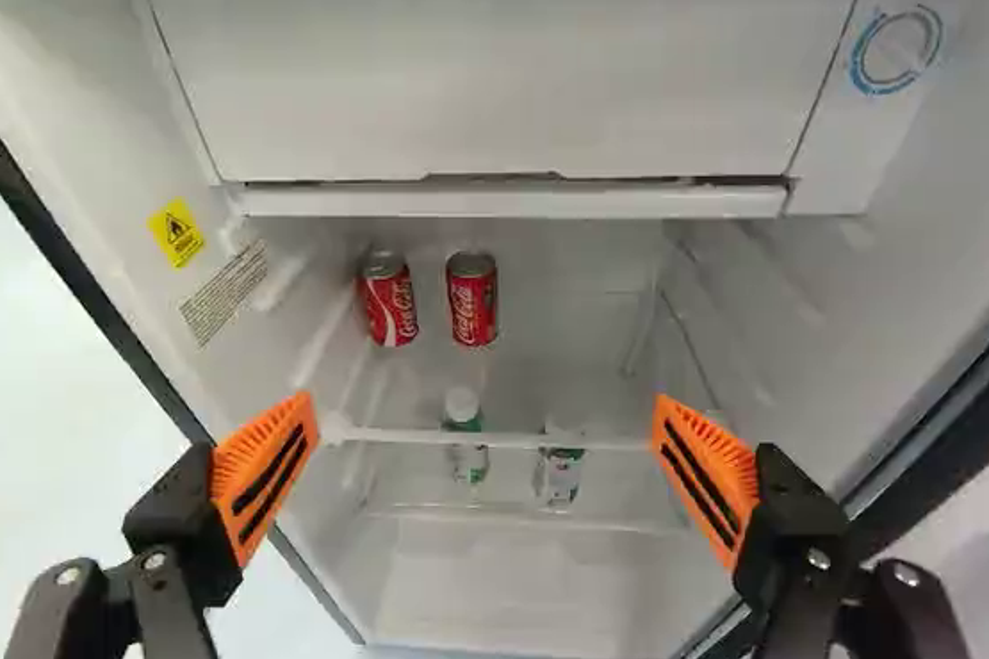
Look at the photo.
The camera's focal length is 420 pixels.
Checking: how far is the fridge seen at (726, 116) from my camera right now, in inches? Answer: 8.6 in.
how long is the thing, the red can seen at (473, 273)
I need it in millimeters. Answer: 112 mm.
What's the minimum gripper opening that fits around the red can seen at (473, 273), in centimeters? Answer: 5.2 cm.
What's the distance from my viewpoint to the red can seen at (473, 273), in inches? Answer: 18.2 in.
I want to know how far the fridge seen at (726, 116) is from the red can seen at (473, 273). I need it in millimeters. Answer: 286 mm.
